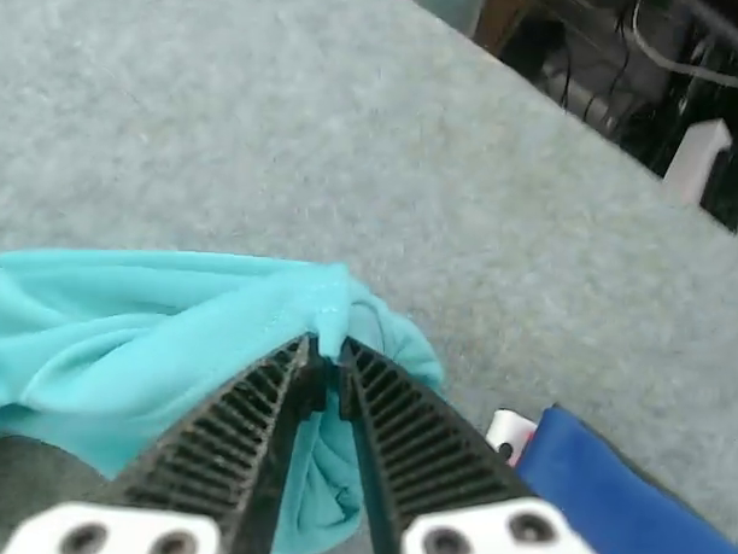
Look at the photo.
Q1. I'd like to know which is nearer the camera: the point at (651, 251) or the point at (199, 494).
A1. The point at (199, 494)

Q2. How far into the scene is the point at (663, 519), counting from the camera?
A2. About 27.4 centimeters

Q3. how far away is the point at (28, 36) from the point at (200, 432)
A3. About 32.8 centimeters

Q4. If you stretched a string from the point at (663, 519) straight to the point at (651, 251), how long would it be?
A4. About 17.1 centimeters

